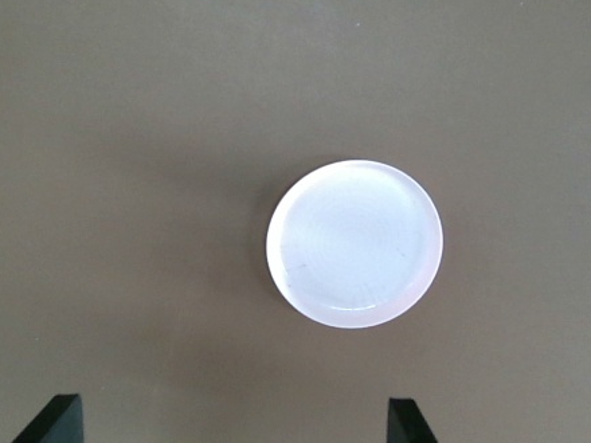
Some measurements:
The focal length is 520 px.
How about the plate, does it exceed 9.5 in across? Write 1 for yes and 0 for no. 0
